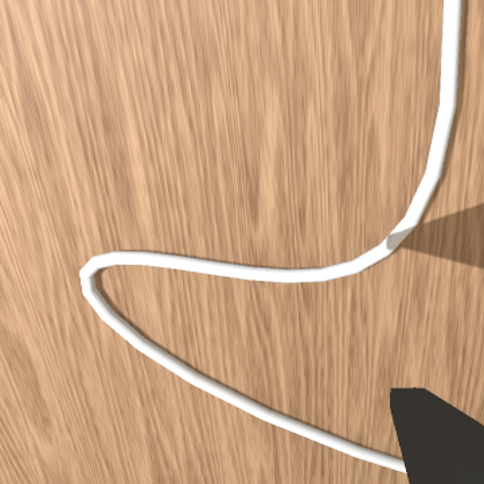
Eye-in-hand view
Operator: What vertical correction in the tool frame aligns the tool tip with the surface at [62, 421]?
Robot: Down 11.6cm.
Operator: With respect to the gripper, is the surface at [62, 421] located on the left or on the right?
Robot: Left.
Operator: Ignoring left-right and up-down, how far ahead of the fingers along the approach axis is the surface at [62, 421]?
Robot: 21.4cm.
Operator: For alignment with the surface at [202, 113], how much vertical motion in the tool frame does the gripper need?
Robot: Up 6.1cm.
Operator: Would the gripper still be short of the surface at [202, 113] after advancing 7cm in the direction it points?
Robot: Yes.
